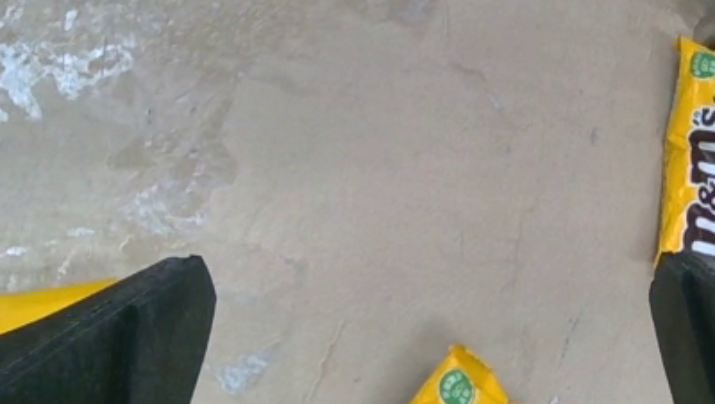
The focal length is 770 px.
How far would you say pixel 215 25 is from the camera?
1.092 ft

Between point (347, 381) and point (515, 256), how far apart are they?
9.2 cm

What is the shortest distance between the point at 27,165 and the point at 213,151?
68mm

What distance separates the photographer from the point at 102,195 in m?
0.318

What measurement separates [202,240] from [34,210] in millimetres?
62

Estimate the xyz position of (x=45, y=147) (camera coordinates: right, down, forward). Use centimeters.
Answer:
(-11.8, -2.2, 31.6)

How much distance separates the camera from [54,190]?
0.315 meters

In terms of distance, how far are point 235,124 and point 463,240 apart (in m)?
0.111

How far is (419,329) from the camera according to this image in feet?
1.105

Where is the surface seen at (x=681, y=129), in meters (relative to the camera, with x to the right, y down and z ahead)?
(0.159, -0.035, 0.357)

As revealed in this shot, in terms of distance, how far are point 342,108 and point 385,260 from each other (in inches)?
2.70

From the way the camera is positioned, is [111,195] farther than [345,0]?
No

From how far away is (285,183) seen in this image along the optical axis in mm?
332

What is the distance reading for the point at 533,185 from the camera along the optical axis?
0.353 metres

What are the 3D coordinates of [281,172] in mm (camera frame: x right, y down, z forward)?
(-31, -13, 332)

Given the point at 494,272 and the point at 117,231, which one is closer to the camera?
the point at 117,231

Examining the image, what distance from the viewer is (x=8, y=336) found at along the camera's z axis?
108 millimetres

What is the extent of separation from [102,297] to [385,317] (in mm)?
219

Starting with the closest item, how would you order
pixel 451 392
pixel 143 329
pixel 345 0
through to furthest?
pixel 143 329 < pixel 451 392 < pixel 345 0

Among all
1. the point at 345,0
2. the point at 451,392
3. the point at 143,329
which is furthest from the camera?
the point at 345,0

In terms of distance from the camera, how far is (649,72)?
372 millimetres

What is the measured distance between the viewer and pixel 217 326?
321 mm

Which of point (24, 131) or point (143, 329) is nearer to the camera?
point (143, 329)
